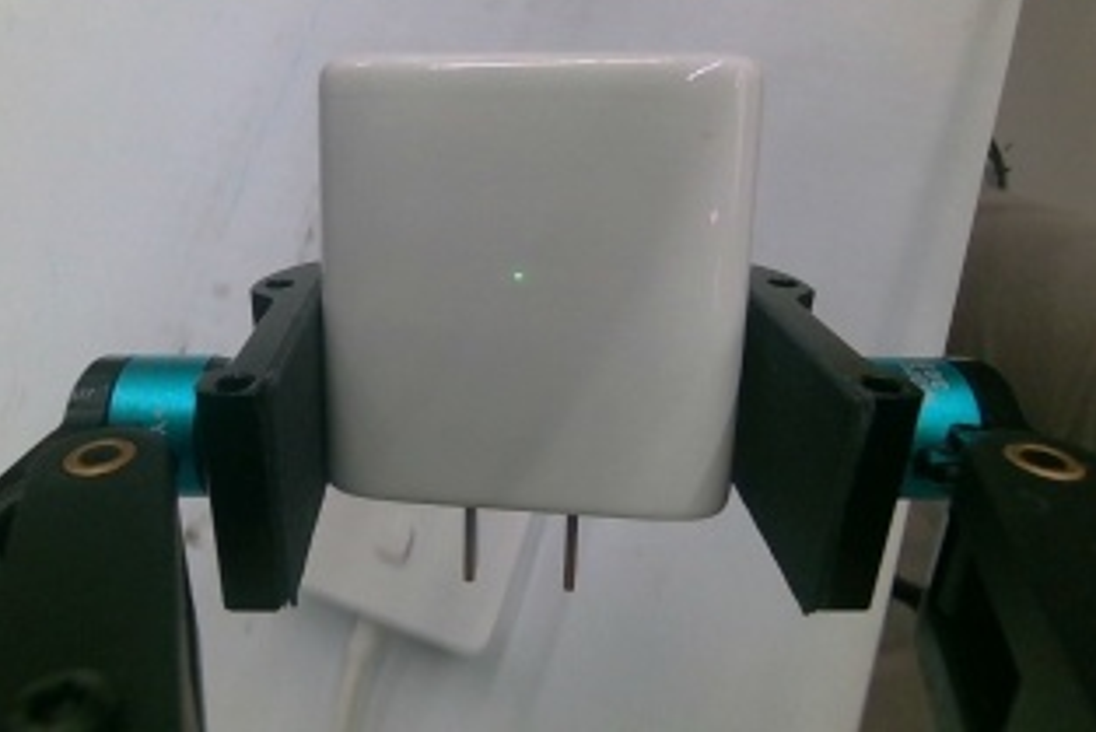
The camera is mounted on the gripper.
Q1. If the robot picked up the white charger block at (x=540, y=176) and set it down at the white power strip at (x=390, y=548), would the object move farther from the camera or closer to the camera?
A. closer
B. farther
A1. B.

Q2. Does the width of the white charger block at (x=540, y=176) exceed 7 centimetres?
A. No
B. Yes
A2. A.

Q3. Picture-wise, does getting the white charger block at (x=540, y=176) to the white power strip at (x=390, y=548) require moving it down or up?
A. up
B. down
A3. B.

